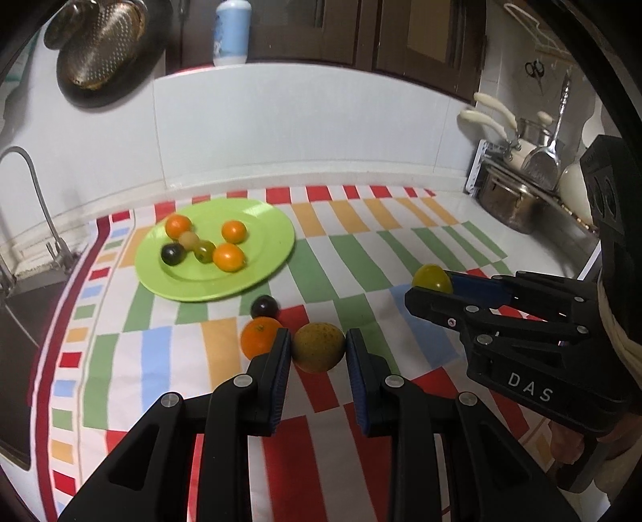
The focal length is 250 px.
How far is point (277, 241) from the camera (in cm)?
30.5
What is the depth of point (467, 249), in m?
0.358
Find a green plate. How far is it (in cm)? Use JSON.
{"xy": [265, 249], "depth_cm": 29.8}
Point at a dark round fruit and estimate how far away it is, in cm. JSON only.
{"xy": [264, 306], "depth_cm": 22.0}
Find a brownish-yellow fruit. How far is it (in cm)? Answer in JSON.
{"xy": [318, 347], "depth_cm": 10.6}
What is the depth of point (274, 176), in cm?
41.0
